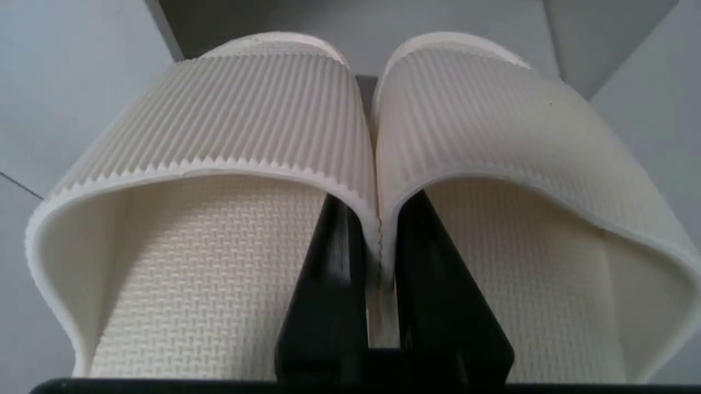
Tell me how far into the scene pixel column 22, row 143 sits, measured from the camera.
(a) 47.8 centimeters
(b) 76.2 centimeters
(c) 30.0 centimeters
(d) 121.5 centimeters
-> (c) 30.0 centimeters
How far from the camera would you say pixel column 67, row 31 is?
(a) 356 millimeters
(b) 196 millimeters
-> (b) 196 millimeters
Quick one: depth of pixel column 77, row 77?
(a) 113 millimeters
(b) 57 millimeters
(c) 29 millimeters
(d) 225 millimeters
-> (d) 225 millimeters
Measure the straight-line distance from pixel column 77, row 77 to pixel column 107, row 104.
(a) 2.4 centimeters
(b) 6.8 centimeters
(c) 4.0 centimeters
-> (a) 2.4 centimeters
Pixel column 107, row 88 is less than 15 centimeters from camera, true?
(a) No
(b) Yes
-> (a) No
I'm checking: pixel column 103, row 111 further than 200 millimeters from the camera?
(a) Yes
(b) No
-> (a) Yes
